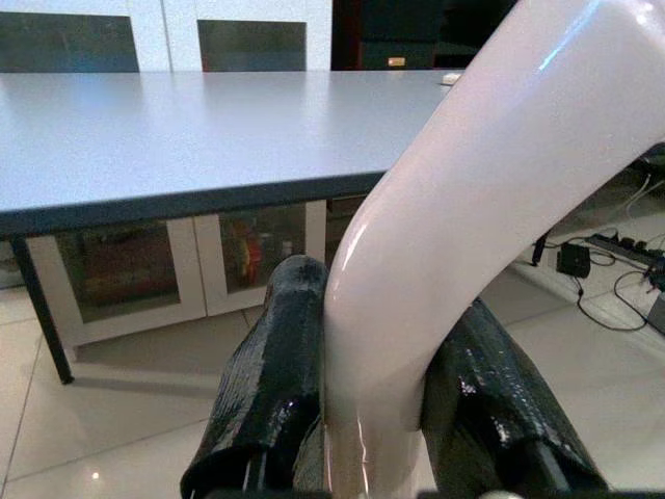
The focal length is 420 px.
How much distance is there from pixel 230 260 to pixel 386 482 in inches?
39.66

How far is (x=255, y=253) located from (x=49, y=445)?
57.0cm

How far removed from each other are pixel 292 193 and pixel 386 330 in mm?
260

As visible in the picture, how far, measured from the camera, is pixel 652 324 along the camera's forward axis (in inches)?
44.09

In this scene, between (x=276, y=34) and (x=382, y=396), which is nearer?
(x=382, y=396)

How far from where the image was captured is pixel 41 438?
0.81 m

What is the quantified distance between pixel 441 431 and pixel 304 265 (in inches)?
1.50

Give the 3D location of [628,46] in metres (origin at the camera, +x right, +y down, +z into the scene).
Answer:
(0.045, -0.030, 0.063)

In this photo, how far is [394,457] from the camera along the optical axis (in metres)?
0.08

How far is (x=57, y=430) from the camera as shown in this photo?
0.82 meters

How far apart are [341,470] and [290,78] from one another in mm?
766

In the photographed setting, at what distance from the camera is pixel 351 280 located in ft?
0.21

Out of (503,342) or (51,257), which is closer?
(503,342)

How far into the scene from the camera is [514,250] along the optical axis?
61 mm

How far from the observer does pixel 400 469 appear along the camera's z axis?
3.20 inches

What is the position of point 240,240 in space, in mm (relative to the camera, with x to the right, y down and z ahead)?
(-227, -10, 1043)

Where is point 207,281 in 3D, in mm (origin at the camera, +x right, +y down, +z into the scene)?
(-307, 90, 1032)

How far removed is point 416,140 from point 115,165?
319 mm

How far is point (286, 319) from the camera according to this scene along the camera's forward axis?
0.06 meters

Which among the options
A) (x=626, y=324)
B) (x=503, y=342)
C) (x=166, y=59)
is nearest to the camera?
(x=503, y=342)

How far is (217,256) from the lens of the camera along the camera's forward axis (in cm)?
101.7

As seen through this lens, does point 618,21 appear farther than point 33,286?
No

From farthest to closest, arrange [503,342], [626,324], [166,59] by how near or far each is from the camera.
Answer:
[626,324] > [166,59] > [503,342]
